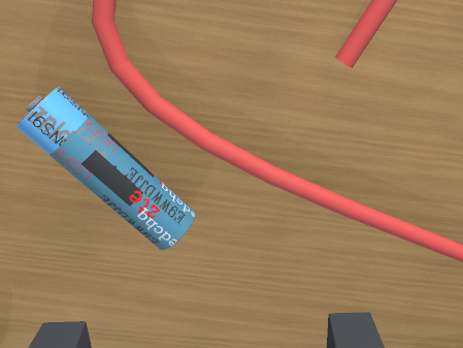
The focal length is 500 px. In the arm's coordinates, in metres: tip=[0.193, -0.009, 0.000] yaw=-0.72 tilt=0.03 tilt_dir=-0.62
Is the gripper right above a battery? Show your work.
Battery: at (106, 167)
Going straight down, the gripper lands at: (217, 206)
Offset right in the image ≈ -0.026 m
Offset up in the image ≈ 0.021 m
Image right, in the arm's axes = (cos(yaw), sin(yaw)) = (cos(-0.72), sin(-0.72)) = (0.752, -0.659)
Image up, in the arm's axes = (-sin(yaw), cos(yaw)) = (0.659, 0.752)
Move = offset right × image right + offset up × image up = -0.026 × (0.752, -0.659) + 0.021 × (0.659, 0.752) = (-0.006, 0.033) m
New position = tip + move = (0.193, -0.009) + (-0.006, 0.033) = (0.187, 0.024) m
Distance to move = √((-0.006)² + 0.033²) = 0.034 m
Lined up (within 0.02 m)? 0.034 ≥ 0.02, so no
